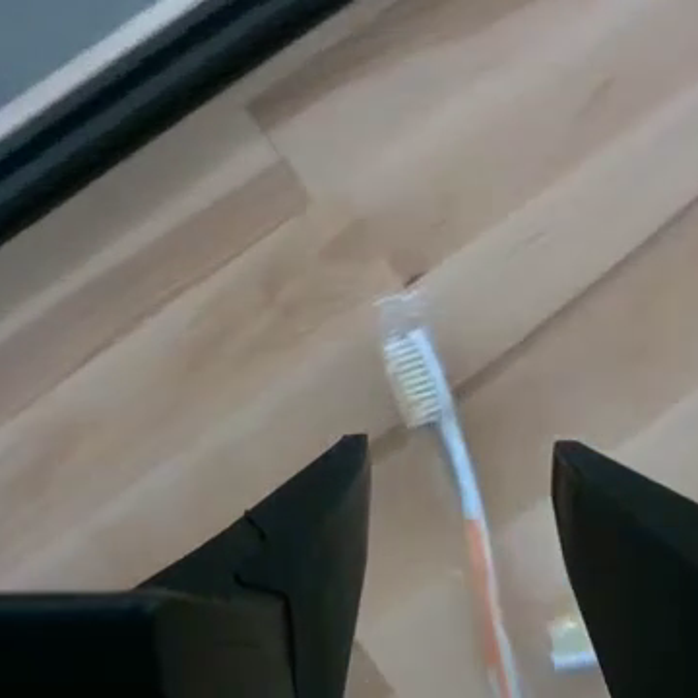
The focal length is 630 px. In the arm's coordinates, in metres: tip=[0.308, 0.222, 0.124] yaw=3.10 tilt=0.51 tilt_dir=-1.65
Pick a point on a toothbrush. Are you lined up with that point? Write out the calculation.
Toothbrush: at (413, 369)
Spot straight below the gripper: (428, 461)
Offset right in the image ~ -0.005 m
Offset up in the image ~ 0.032 m
Image right, in the arm's axes = (cos(yaw), sin(yaw)) = (cos(3.10), sin(3.10)) = (-0.999, 0.042)
Image up, in the arm's axes = (-sin(yaw), cos(yaw)) = (-0.042, -0.999)
Move = offset right * image right + offset up * image up = -0.005 * (-0.999, 0.042) + 0.032 * (-0.042, -0.999) = (0.004, -0.032) m
Target = tip + move = (0.308, 0.222) + (0.004, -0.032) = (0.312, 0.190) m
Distance to move = sqrt(0.004**2 + (-0.032)**2) = 0.032 m
Lined up (within 0.02 m)? 0.032 >= 0.02, so no
